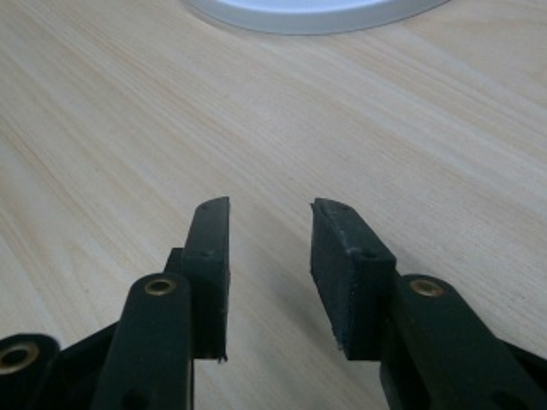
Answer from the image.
Question: what is distance between the spot at <79, 87> and the spot at <465, 128>
Report lengths in mm.
Answer: It comes to 187 mm.

Question: what is distance between the spot at <546, 342> and the spot at <484, 79>
Report lengths in mm.
Answer: 100 mm

Question: How far does the spot at <337, 86> sit from the spot at <149, 134>? Report lengths in mm.
Answer: It's about 89 mm.

Question: Which sits further from the lens, the spot at <74, 263> or the spot at <79, 87>?
Answer: That would be the spot at <79, 87>.

Question: Along the viewing direction, how far away is the spot at <546, 342>? Report lengths in mm.
Answer: Roughly 118 mm.

